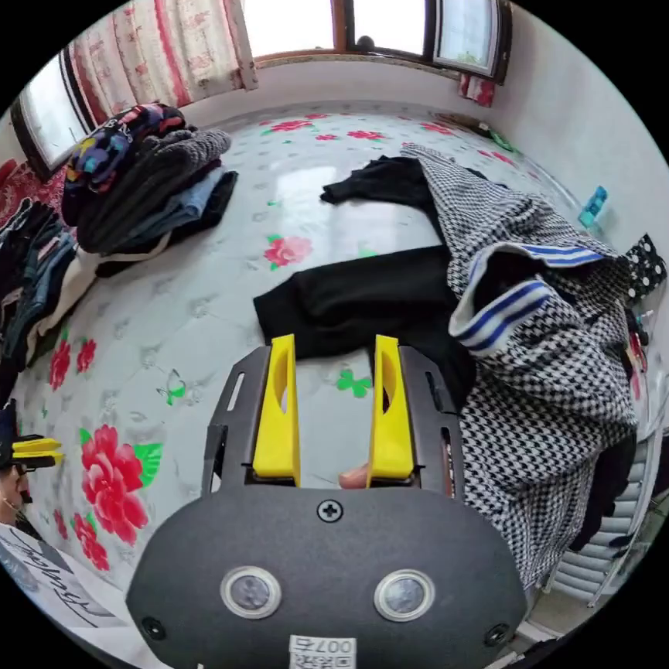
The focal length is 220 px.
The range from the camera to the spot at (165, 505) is 6.9 in.
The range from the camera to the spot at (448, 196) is 14.1 in.
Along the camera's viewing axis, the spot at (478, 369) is 9.5 in out.
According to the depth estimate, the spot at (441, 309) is 11.1 in from the camera.
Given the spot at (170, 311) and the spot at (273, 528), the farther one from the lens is the spot at (170, 311).
